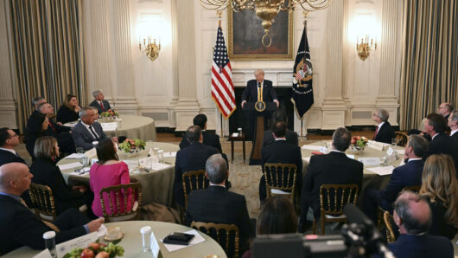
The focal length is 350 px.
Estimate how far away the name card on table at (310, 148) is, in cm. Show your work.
Endpoints: (301, 147), (323, 148)
Physical span ≈ 31.3 cm
Apparent span = √((323 - 301)² + (148 - 147)²) = 22 px
Depth = focal length × physical span / apparent span = 350 × 31.3 / 22 = 498.0 cm
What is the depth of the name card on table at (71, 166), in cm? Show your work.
Endpoints: (59, 168), (82, 164)
Physical span ≈ 28.7 cm
Apparent span = √((82 - 59)² + (168 - 164)²) = 23 px
Depth = focal length × physical span / apparent span = 350 × 28.7 / 23 = 436.7 cm
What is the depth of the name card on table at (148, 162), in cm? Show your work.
Endpoints: (138, 162), (157, 162)
Physical span ≈ 23.4 cm
Apparent span = 157 - 138 = 19 px
Depth = focal length × physical span / apparent span = 350 × 23.4 / 19 = 431.1 cm
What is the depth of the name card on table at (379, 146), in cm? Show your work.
Endpoints: (367, 142), (389, 146)
Physical span ≈ 32.2 cm
Apparent span = √((389 - 367)² + (146 - 142)²) = 22 px
Depth = focal length × physical span / apparent span = 350 × 32.2 / 22 = 512.3 cm
